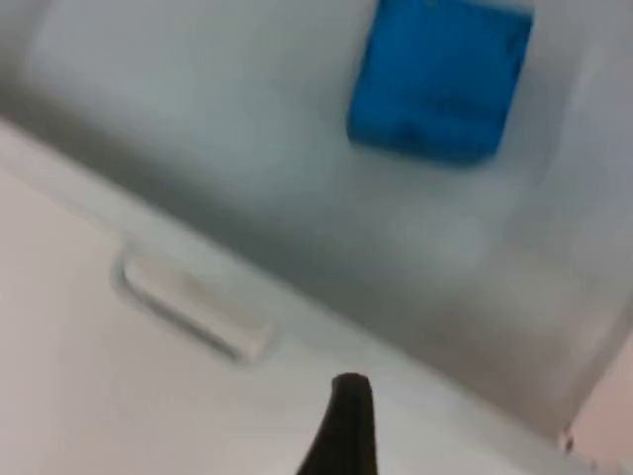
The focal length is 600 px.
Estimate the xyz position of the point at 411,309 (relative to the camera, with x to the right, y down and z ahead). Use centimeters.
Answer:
(4.1, 2.3, 25.7)

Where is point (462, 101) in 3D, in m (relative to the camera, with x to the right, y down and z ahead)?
(0.051, -0.053, 0.210)

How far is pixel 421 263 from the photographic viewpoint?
259 mm

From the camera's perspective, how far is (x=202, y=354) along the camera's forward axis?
0.257 metres

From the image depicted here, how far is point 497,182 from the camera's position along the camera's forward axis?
0.861ft

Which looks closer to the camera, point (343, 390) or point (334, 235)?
point (343, 390)

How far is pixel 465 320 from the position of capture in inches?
10.11

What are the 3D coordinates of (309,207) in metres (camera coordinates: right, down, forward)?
(-0.003, -0.021, 0.263)

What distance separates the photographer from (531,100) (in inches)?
10.45

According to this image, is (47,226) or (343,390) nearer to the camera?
(343,390)

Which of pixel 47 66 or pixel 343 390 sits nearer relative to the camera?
pixel 343 390

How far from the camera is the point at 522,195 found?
10.30 inches

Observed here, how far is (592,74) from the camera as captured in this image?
25.4 cm

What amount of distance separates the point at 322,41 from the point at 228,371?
0.150 meters

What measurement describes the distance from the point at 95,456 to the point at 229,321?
0.078 m

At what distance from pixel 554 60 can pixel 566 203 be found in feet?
0.198

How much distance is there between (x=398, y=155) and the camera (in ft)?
0.858

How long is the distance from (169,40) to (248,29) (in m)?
0.035

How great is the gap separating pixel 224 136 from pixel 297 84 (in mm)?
40

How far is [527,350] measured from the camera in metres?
0.255

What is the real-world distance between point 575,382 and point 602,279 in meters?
0.045
